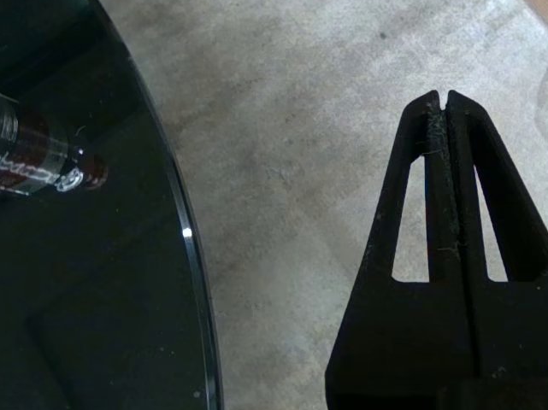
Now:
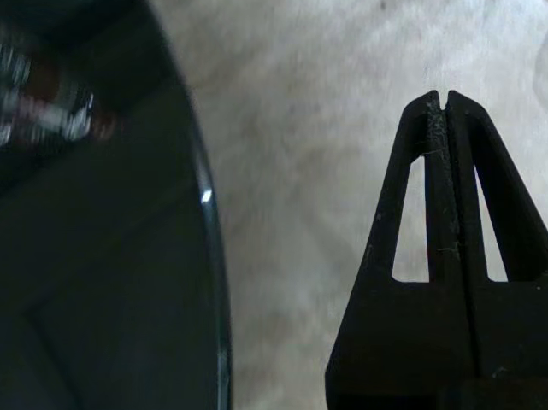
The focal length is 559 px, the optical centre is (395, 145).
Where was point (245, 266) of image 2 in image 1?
[243, 303]
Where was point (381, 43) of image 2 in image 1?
[381, 73]
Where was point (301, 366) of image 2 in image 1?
[299, 406]
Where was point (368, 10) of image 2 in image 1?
[367, 40]
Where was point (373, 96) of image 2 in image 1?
[372, 129]
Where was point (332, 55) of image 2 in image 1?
[330, 86]
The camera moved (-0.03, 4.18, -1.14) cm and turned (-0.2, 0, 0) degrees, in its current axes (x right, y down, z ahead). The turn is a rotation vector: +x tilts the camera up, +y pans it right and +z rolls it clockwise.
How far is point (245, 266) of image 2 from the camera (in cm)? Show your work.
Same point in image 1: (243, 303)
Lens distortion: small
Corrected for the turn = (243, 303) rotated by (0.2, 0, 0) degrees = (243, 301)
Shift in y = 301 − 266 = 35 px
Pixels from centre = 301 − 145 = 156 px
Depth = (focal length × move down − pixels from centre × move ahead) / shift = (559 × 4.18 − 156 × (-1.14)) / 35 = (2336.62 − (-177.84)) / 35 = 2514.46 / 35 = 71.8 cm
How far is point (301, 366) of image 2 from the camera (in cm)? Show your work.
Same point in image 1: (299, 406)
Lens distortion: small
Corrected for the turn = (299, 406) rotated by (0.2, 0, 0) degrees = (299, 404)
Shift in y = 404 − 366 = 38 px
Pixels from centre = 404 − 145 = 259 px
Depth = (focal length × move down − pixels from centre × move ahead) / shift = (559 × 4.18 − 259 × (-1.14)) / 38 = (2336.62 − (-295.26)) / 38 = 2631.88 / 38 = 69.3 cm
